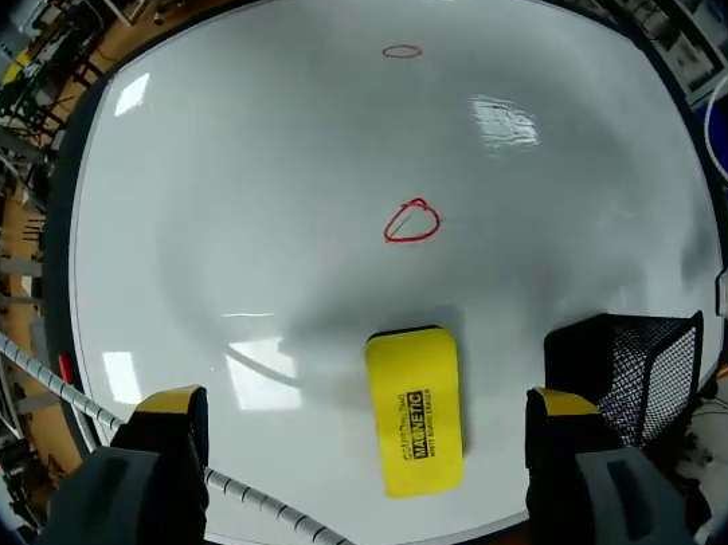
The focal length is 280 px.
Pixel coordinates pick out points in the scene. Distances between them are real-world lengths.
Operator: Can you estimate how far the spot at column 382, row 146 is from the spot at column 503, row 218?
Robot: 3.8 inches.
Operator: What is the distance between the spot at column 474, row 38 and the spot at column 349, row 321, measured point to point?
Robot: 11.0 inches.
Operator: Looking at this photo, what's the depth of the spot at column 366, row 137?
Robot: 7.1 inches.
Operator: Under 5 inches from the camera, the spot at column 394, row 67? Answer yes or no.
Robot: No.
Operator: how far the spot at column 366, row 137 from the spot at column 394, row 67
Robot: 3.0 inches.
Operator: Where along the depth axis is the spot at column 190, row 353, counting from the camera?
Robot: 6.8 inches.
